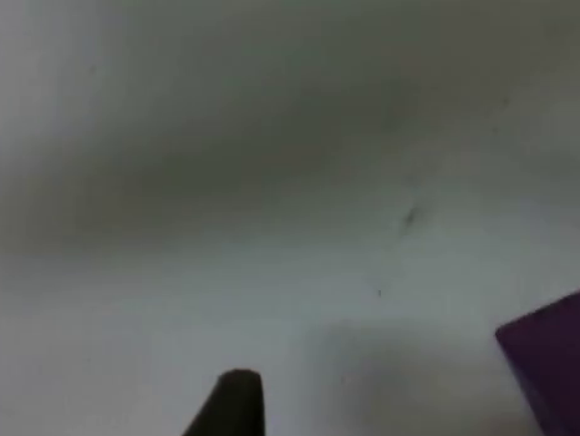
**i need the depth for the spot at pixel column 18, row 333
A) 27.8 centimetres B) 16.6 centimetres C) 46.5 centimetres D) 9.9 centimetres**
B) 16.6 centimetres

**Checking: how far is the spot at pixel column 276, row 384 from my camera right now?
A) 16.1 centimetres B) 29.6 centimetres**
A) 16.1 centimetres

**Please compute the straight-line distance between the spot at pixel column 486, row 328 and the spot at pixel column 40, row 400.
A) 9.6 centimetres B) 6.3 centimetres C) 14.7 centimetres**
A) 9.6 centimetres

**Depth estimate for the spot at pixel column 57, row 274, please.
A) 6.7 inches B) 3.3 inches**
A) 6.7 inches

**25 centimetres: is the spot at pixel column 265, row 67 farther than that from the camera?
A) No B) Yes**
A) No

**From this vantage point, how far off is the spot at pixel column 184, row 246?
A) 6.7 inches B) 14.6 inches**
A) 6.7 inches

